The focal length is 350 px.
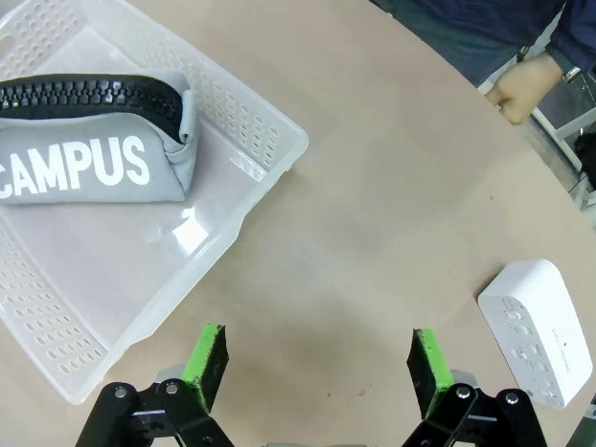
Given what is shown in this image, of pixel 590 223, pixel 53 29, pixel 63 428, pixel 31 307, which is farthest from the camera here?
pixel 590 223

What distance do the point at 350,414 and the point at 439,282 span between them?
13.1cm

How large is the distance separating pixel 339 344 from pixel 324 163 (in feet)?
0.47

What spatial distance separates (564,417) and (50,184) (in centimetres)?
55.7

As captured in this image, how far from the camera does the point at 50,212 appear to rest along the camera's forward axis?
0.781 feet

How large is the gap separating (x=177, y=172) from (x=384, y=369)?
0.22 metres

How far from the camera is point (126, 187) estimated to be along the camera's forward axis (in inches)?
8.87

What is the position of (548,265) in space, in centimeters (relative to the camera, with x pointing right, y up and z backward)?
(19.4, -3.2, -21.7)

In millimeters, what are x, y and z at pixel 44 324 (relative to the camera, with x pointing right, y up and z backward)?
(-175, -69, -186)

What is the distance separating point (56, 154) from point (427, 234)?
29.6 centimetres

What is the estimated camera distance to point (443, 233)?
27.9 cm

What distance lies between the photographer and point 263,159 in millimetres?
255

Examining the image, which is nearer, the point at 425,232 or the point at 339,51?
the point at 425,232

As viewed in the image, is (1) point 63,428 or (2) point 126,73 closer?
(1) point 63,428

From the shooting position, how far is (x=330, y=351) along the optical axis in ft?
0.82

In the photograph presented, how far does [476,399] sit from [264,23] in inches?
13.17

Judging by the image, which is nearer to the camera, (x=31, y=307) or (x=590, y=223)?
(x=31, y=307)

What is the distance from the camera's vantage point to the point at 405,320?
10.29 inches

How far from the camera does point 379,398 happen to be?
0.25m

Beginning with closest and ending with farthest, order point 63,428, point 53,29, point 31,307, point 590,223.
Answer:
point 31,307 → point 63,428 → point 53,29 → point 590,223

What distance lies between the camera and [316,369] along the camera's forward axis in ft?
0.81

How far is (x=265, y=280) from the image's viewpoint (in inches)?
9.98

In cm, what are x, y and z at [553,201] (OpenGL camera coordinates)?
(27.7, 2.5, -30.4)
